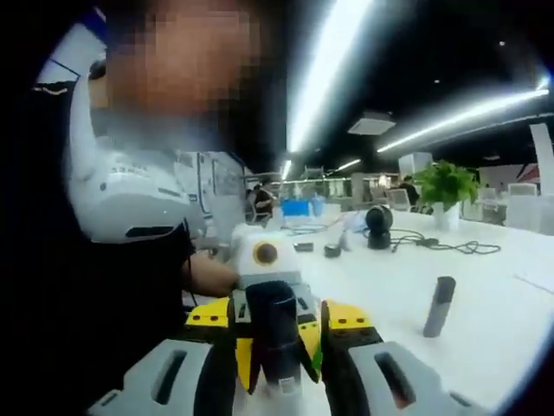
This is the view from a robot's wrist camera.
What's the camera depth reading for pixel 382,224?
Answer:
Approx. 51.9 cm.
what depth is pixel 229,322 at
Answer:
Approx. 7.4 cm.
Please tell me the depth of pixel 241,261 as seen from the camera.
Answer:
Approx. 20.1 cm.
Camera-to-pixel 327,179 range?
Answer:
Approx. 534.0 cm.
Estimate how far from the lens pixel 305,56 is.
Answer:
Approx. 161.3 cm.
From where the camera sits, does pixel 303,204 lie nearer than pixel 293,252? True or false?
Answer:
False.
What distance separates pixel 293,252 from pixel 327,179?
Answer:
Approx. 538.5 cm.
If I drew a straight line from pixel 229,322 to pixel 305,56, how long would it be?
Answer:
Approx. 251.3 cm.
